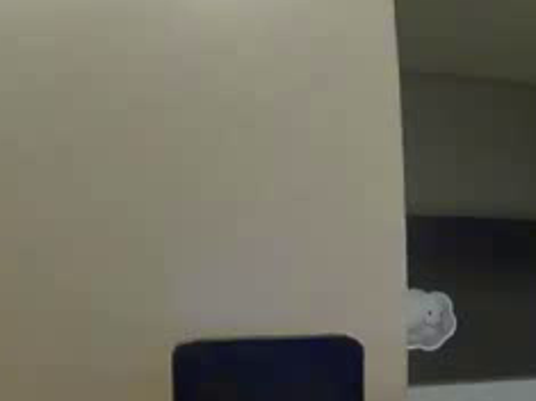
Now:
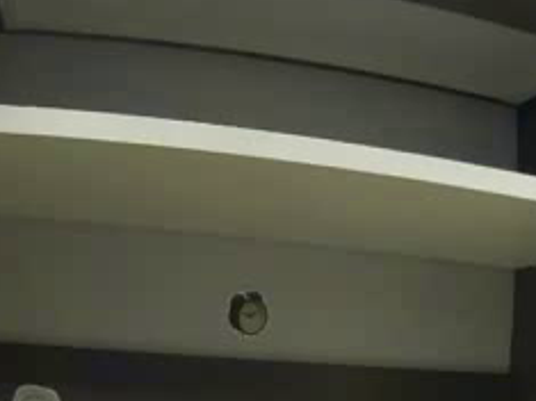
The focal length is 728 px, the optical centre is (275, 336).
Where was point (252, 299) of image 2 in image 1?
hidden
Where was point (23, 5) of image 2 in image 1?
out of view
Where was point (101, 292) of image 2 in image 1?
hidden
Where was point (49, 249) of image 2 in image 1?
out of view
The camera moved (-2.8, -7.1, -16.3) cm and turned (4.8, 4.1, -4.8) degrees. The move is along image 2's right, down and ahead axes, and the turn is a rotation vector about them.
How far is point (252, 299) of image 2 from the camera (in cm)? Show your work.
Match in image 1: hidden, so can't triangulate
Depth ≈ 60.0 cm
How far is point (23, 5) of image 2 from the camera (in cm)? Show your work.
Match in image 1: out of view, so can't triangulate
Depth ≈ 49.3 cm
